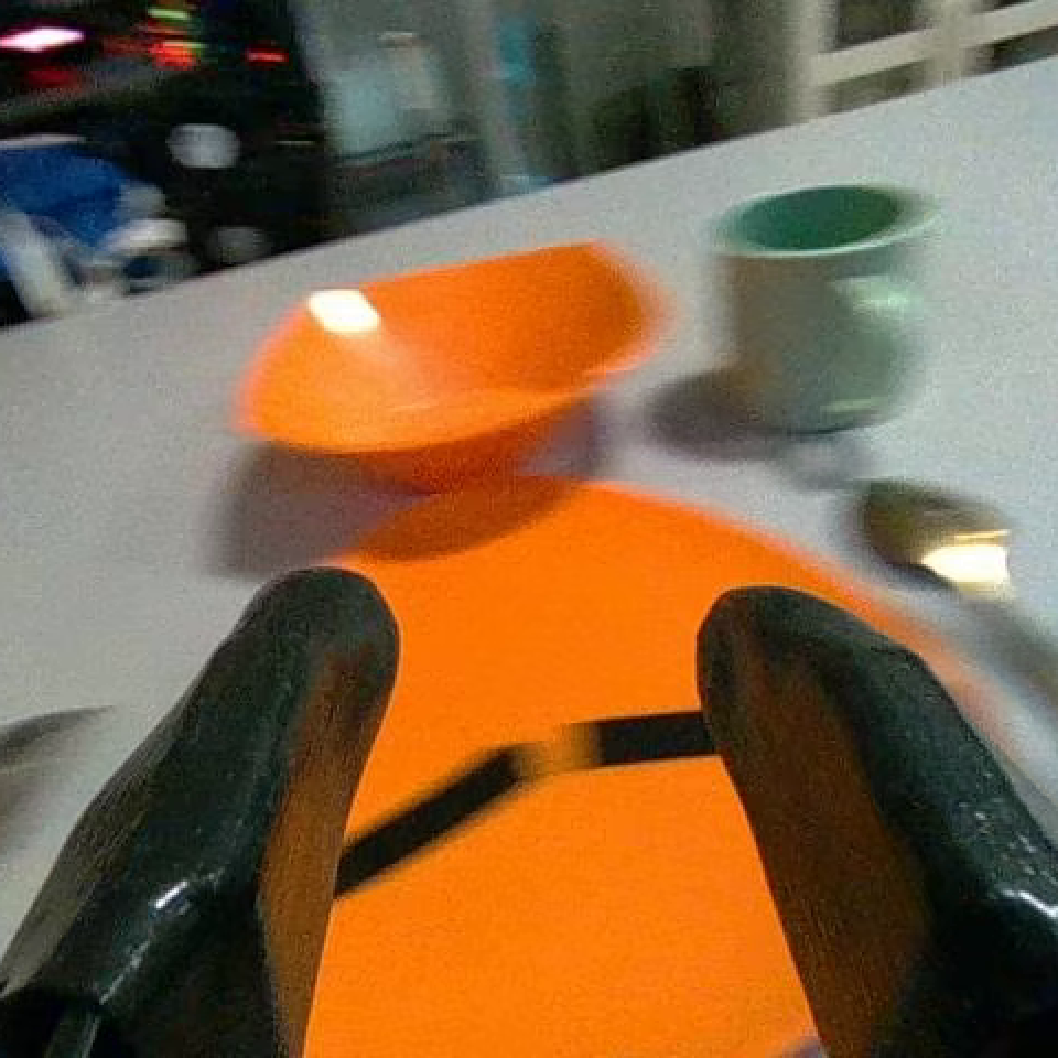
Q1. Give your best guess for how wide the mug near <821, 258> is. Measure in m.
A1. roughly 0.069 meters

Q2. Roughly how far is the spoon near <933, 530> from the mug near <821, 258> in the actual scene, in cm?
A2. Somewhere around 10.6 centimeters.

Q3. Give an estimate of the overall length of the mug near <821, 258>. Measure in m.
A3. Maybe 0.103 meters.

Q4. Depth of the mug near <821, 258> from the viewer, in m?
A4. Roughly 0.329 meters from the viewpoint.

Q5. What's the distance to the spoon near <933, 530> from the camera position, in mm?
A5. Its depth is about 309 millimeters.

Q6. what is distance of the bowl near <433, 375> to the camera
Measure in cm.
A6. 46.5 centimeters.

